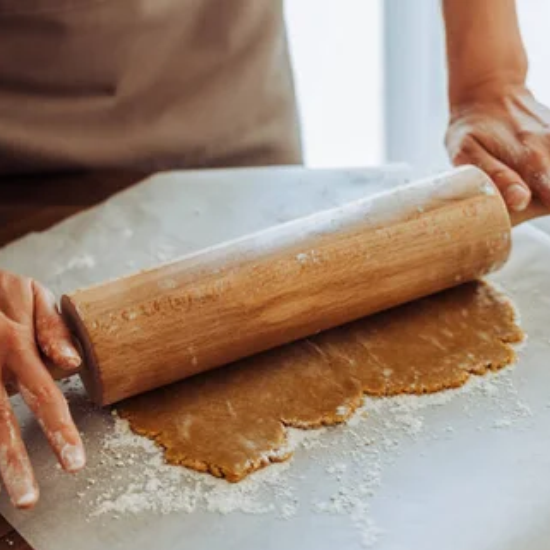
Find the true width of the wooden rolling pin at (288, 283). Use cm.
Something like 6.9 centimeters.
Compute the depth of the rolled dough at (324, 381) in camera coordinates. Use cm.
The rolled dough at (324, 381) sits about 103.8 centimeters away.
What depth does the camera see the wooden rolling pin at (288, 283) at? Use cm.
103.8 centimeters, roughly.
